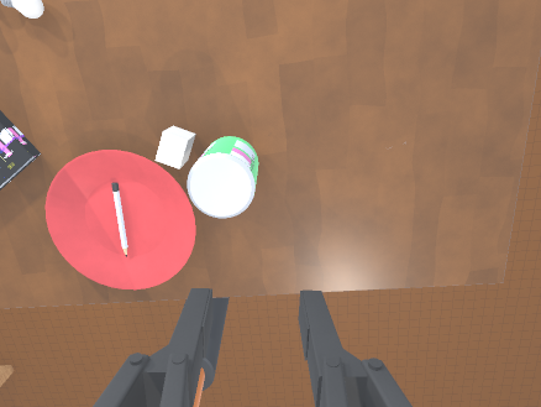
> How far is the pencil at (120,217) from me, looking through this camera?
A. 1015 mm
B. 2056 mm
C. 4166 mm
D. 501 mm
D
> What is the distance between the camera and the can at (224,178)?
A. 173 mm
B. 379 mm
B
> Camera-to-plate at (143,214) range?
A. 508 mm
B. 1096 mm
A
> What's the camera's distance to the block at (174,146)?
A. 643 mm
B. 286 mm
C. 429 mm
C
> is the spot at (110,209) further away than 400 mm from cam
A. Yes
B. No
A
